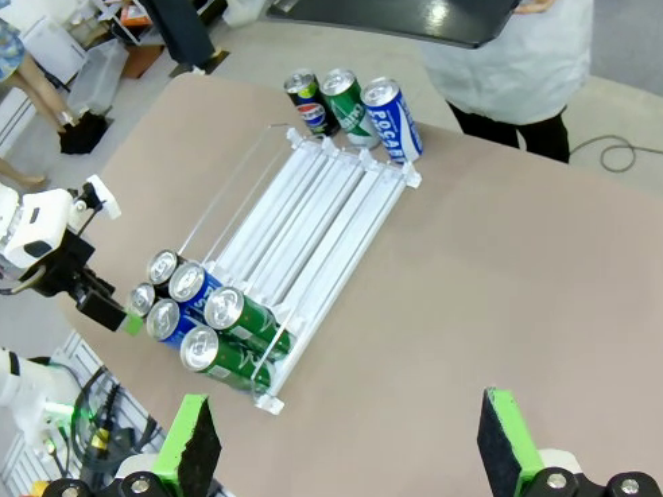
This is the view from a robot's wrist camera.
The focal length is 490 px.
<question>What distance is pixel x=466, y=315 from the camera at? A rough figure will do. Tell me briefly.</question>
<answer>Its depth is about 57 cm.</answer>
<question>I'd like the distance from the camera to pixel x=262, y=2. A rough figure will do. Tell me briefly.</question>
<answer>The camera is 273 cm from pixel x=262, y=2.</answer>
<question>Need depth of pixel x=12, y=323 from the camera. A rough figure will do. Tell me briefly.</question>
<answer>Maybe 242 cm.</answer>
